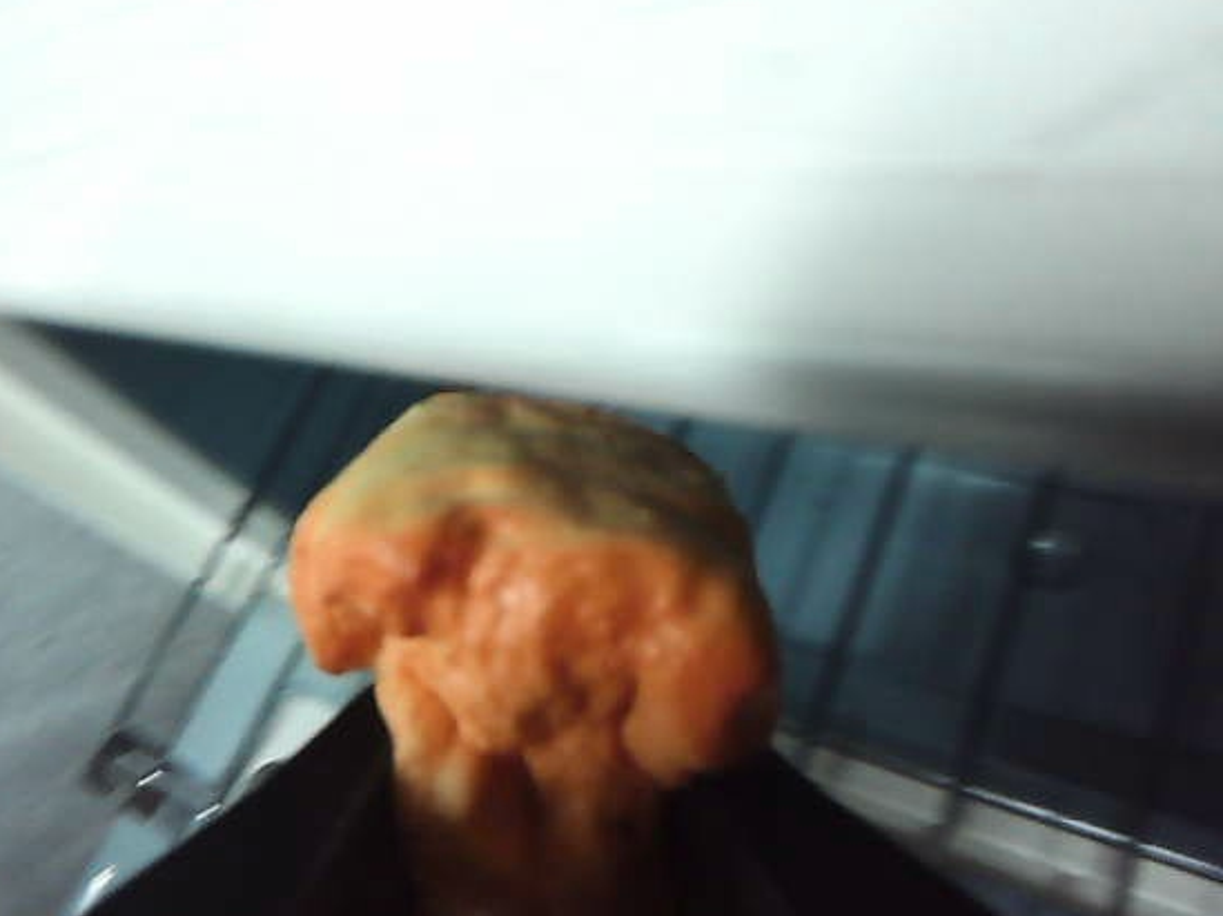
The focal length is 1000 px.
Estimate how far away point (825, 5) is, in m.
0.08
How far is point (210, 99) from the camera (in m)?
0.11
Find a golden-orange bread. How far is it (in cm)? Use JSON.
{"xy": [533, 562], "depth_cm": 8.1}
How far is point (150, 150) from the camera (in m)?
0.11
